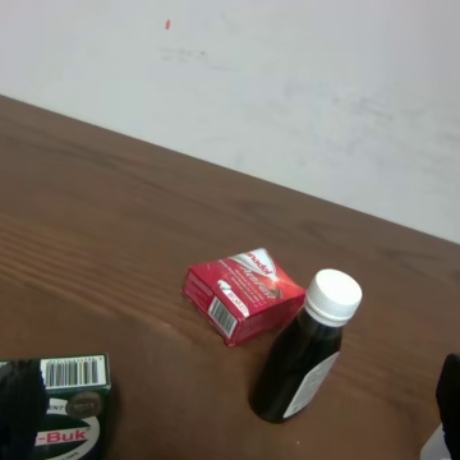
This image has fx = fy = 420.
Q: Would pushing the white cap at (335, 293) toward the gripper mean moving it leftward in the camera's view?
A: Yes.
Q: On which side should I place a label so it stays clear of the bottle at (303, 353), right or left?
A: Left.
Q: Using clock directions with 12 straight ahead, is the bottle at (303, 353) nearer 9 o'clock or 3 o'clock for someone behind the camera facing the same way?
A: 3 o'clock.
